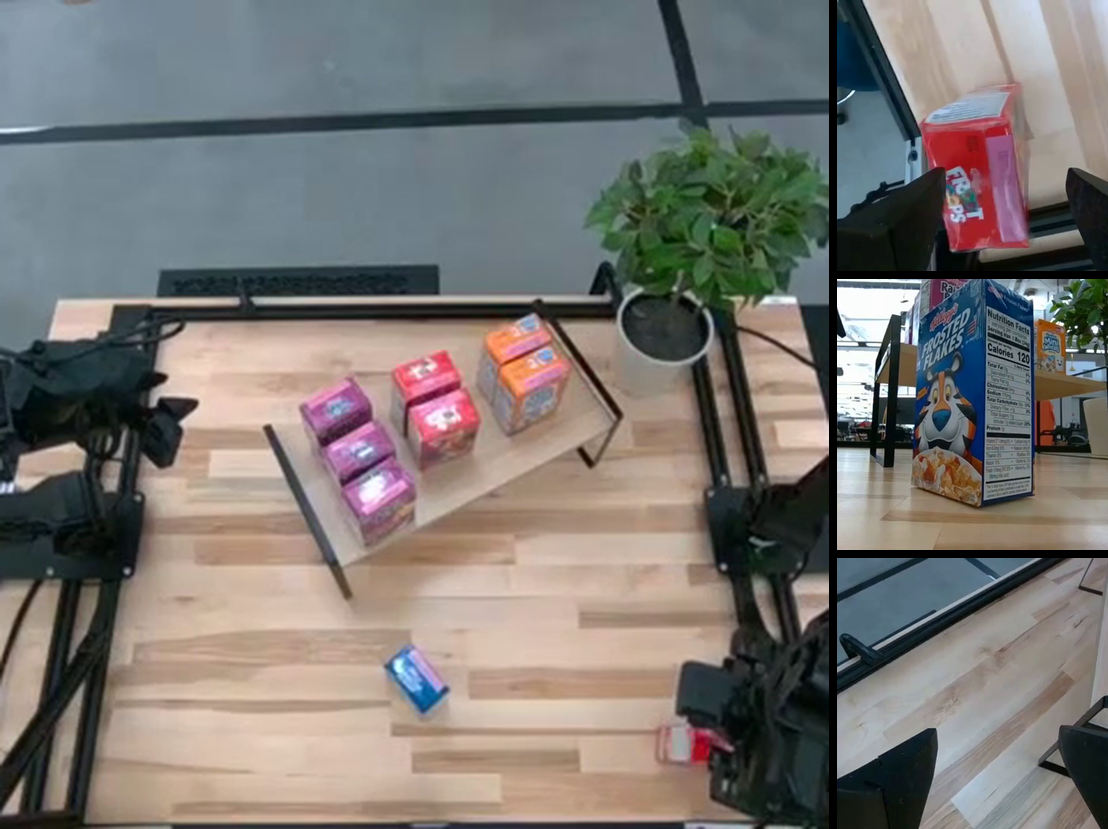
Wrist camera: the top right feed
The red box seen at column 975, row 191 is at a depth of 115 mm.
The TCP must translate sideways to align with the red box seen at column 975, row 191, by 14 mm to the left.
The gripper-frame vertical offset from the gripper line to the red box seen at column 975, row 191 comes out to 9 mm down.
